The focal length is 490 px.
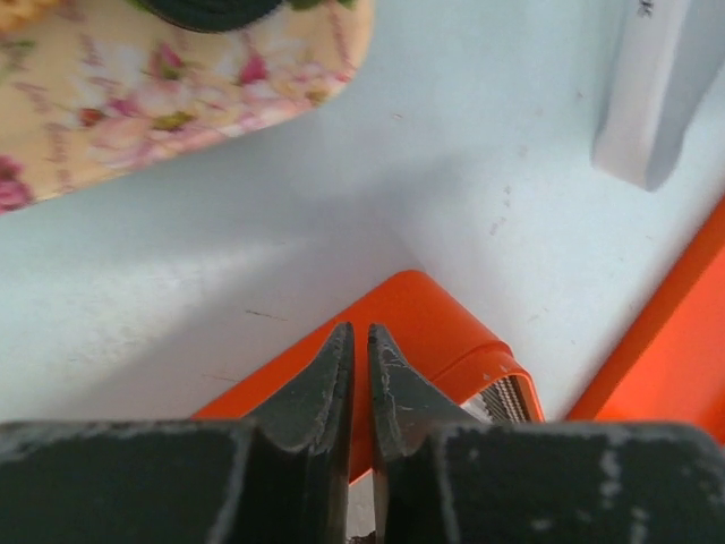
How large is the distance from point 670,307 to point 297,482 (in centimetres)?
27.9

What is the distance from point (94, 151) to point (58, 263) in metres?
0.038

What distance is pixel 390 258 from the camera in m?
0.180

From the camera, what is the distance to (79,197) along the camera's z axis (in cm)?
12.8

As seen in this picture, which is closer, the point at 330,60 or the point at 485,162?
the point at 330,60

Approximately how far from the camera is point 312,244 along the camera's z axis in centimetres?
16.4

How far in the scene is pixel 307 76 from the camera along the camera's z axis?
127mm

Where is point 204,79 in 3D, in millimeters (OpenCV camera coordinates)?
(-40, -49, 124)

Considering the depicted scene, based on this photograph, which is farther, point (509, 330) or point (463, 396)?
point (509, 330)

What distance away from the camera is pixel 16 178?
0.111m

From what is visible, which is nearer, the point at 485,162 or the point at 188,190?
the point at 188,190

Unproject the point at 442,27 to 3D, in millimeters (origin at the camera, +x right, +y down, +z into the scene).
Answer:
(24, -74, 147)

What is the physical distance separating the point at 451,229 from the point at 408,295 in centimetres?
3.2

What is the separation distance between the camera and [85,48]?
11.1 cm

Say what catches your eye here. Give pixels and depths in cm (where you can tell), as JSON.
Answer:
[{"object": "board", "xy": [109, 113], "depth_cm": 11.9}, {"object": "black cookie", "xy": [211, 11]}]

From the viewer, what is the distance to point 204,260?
0.151m

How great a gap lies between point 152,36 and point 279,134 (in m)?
0.040

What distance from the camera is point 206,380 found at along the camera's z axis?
0.172 meters
